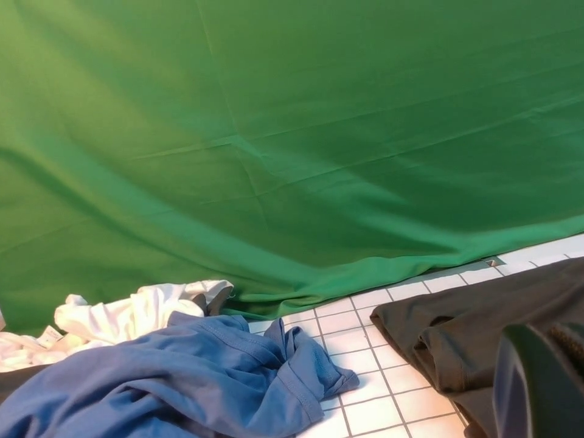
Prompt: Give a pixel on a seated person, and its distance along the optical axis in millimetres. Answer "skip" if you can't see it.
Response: skip

Prompt: Where in the image do you see any shirt, and how far from the camera (in millimetres)? Answer "skip" if you can't see it.
Response: [545, 305], 508 mm

Prompt: Find a blue garment. Give the pixel, then the depth in millimetres. Answer "skip" if you can't see it.
Response: [180, 376], 447 mm

